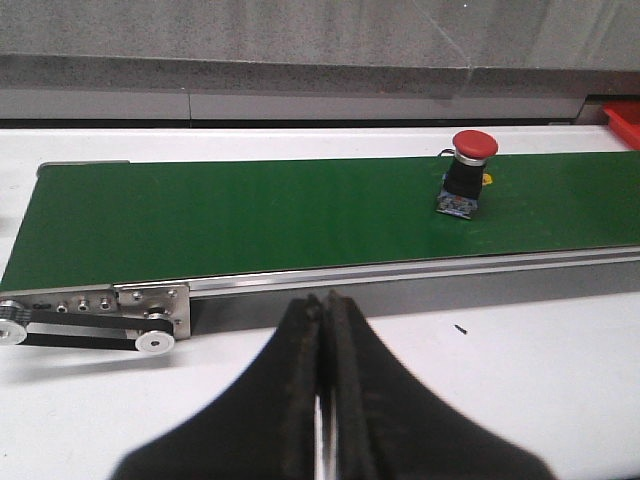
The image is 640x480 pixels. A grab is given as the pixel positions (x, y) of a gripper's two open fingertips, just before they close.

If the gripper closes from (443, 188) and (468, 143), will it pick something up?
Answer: Yes

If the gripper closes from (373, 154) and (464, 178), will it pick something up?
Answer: No

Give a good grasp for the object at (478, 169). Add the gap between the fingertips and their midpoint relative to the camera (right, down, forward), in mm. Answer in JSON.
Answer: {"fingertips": [[432, 162], [499, 178]], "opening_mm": 61, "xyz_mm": [133, -44, 452]}

